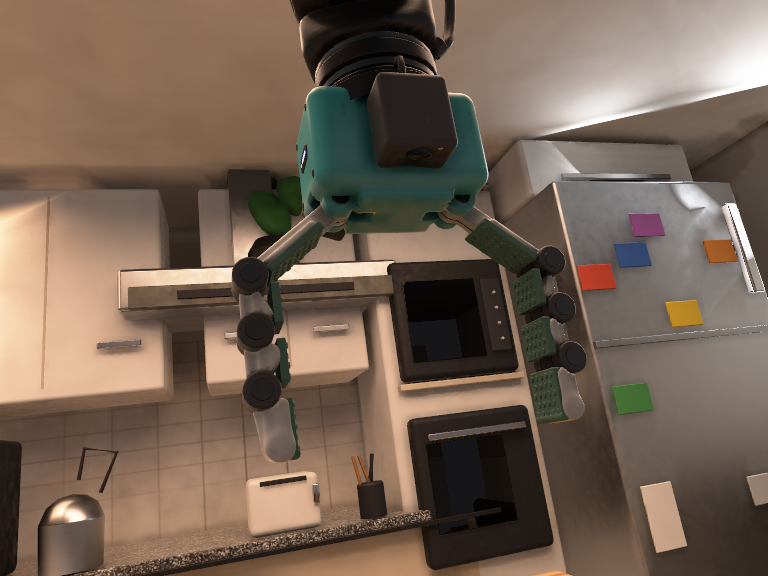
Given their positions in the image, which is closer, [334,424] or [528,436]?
[528,436]

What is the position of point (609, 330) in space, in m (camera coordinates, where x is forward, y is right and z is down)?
(2.438, 1.004, 0.189)

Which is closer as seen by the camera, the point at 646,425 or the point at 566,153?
the point at 646,425

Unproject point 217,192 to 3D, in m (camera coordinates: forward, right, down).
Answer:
(2.801, -0.852, -0.488)

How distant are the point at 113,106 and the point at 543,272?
2.417m

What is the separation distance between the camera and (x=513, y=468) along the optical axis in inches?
101.63

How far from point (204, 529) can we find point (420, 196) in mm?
3027

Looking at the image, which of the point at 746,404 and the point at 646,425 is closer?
the point at 646,425

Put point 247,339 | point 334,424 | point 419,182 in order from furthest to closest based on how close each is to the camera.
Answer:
1. point 334,424
2. point 419,182
3. point 247,339

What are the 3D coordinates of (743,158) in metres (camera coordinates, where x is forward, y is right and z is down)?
(3.279, 2.153, -0.775)

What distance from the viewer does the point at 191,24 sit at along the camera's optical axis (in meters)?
1.882

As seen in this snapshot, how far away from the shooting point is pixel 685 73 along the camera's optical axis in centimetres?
256.0

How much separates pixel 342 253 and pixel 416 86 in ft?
8.733

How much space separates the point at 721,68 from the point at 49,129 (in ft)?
9.940

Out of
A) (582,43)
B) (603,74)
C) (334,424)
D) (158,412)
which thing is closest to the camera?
(582,43)

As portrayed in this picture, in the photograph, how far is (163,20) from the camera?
1849 mm

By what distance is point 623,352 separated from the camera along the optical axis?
242.3 centimetres

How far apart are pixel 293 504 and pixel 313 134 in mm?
2357

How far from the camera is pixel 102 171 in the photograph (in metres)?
2.700

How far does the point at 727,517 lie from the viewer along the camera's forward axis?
231.5cm

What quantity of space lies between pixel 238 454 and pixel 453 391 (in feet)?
4.035

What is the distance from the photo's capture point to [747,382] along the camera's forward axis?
255.5 cm

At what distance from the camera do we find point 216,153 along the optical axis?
8.797 feet
